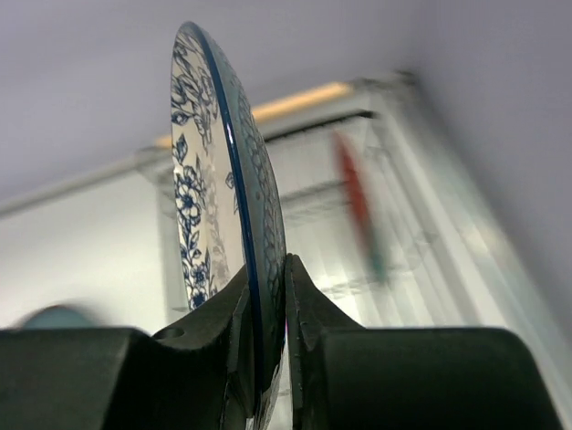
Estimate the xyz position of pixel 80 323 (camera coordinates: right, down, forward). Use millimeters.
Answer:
(-327, 173, 569)

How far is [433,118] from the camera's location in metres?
0.636

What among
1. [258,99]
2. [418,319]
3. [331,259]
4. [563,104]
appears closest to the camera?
[563,104]

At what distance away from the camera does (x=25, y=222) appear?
2.367ft

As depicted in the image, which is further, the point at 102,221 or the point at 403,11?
the point at 102,221

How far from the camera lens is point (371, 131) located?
64.4 cm

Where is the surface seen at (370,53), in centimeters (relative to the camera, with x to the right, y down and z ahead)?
(14.8, -28.2, 62.5)

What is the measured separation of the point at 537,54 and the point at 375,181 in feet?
0.883

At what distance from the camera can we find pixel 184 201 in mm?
264

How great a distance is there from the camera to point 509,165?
533mm

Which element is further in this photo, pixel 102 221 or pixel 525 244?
pixel 102 221

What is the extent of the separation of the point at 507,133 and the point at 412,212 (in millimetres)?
174

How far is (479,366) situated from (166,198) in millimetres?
685

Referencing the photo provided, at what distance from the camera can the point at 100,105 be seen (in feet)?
2.005

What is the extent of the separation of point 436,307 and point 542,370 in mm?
138

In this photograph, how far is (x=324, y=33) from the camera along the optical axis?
1.888 feet

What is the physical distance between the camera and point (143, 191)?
2.267 feet

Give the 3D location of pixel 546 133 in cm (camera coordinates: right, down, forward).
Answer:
(32.1, -10.0, 43.9)

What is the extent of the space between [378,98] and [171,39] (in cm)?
37.1

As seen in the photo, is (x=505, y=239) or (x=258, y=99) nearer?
(x=505, y=239)

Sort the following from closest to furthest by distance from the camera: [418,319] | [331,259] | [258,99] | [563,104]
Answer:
1. [563,104]
2. [418,319]
3. [331,259]
4. [258,99]

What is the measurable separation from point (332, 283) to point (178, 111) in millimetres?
375

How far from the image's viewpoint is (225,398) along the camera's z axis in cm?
5.6
